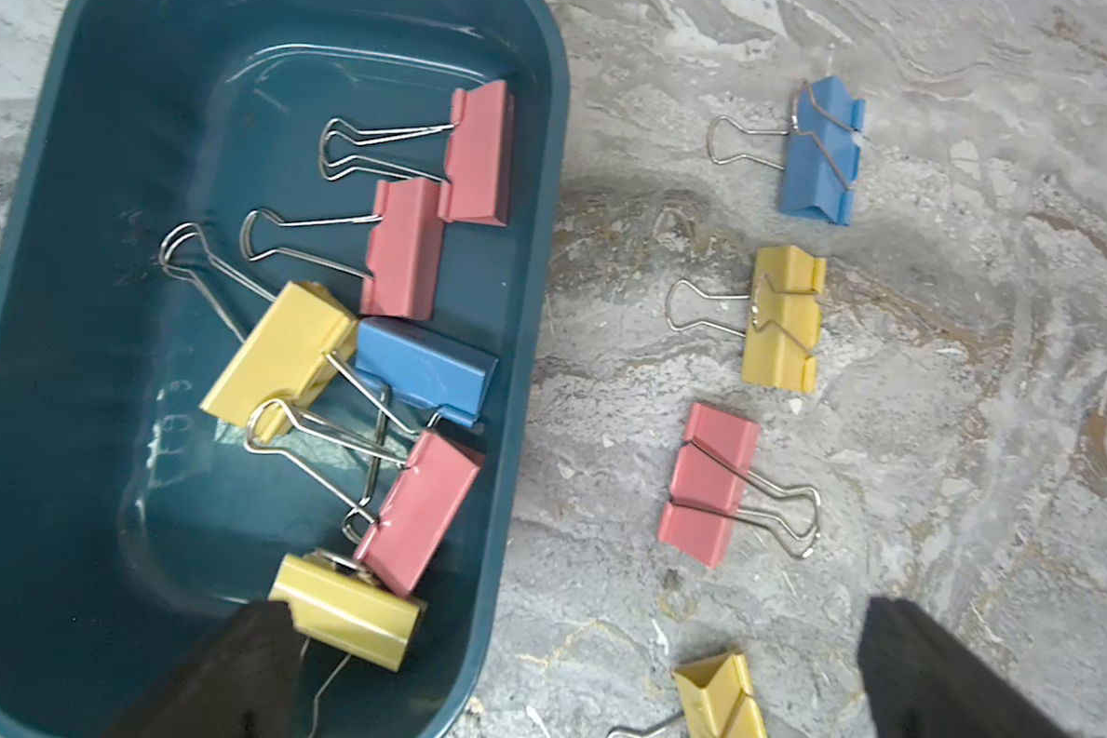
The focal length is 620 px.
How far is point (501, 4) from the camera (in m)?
0.215
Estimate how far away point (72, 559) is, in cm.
21.7
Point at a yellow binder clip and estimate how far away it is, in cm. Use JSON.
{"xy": [722, 712], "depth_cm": 22.3}
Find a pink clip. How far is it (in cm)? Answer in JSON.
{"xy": [398, 545], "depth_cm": 22.6}
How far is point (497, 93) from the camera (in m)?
0.244
